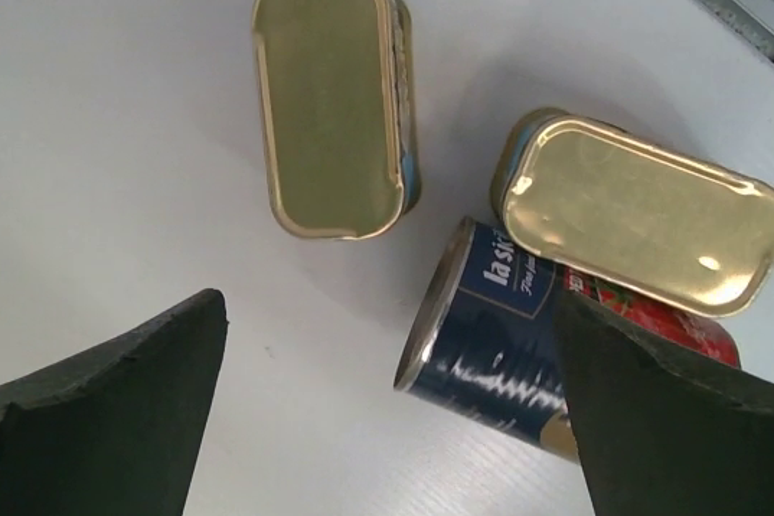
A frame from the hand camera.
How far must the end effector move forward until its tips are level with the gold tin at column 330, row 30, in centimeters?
9.6

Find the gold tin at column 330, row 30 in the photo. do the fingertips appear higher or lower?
lower

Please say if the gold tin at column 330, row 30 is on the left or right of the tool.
left

